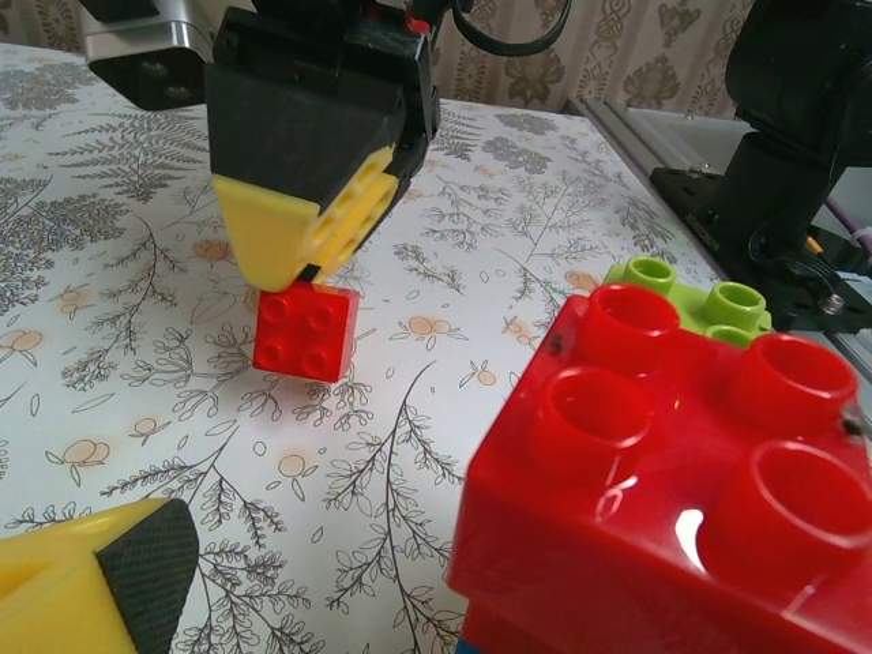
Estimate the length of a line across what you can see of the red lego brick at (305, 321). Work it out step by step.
True span ≈ 3.2 cm
Edges: (297, 375), (312, 285)
Span in the image = √((312 − 297)² + (375 − 285)²) = 91 px
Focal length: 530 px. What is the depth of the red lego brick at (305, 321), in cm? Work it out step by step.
Depth = focal length × true span / span in the image = 530 × 3.2 / 91 = 18.6 cm
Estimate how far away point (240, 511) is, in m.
0.168
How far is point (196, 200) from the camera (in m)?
0.311
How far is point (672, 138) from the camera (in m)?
0.536
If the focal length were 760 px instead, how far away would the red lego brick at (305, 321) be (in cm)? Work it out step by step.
Depth = focal length × true span / span in the image = 760 × 3.2 / 91 = 26.7 cm
